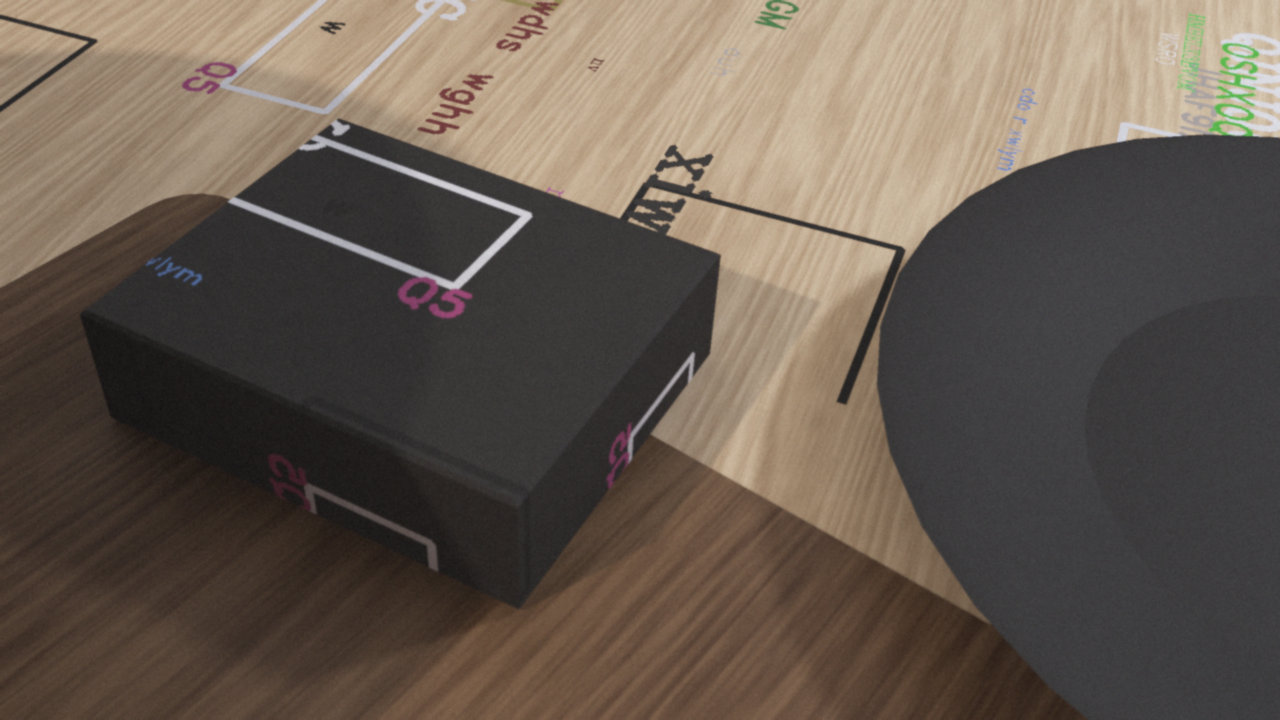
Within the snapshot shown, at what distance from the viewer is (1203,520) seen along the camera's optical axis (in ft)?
0.795

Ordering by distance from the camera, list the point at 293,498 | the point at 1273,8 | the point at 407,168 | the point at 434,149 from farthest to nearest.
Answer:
the point at 1273,8 → the point at 434,149 → the point at 407,168 → the point at 293,498

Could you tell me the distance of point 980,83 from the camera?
359 millimetres

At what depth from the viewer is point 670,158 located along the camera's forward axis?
0.327 metres

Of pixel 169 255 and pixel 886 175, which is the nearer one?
pixel 169 255

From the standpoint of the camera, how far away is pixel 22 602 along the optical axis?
222mm

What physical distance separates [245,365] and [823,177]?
5.99 inches

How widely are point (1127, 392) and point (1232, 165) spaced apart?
2.93 inches

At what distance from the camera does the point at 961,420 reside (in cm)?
24.5

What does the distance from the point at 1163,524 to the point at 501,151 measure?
170mm

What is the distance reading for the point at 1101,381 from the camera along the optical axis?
0.268 m

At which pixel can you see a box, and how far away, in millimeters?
[411,350], 232 millimeters

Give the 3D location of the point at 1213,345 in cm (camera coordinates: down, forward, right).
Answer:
(-0.3, 27.8, 11.7)

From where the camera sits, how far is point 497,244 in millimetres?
255

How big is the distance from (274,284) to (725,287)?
0.316 ft

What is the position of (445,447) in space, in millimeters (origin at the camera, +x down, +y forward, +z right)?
(14, 216, -31)

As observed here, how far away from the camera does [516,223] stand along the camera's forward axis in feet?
0.851

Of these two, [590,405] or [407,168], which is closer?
[590,405]
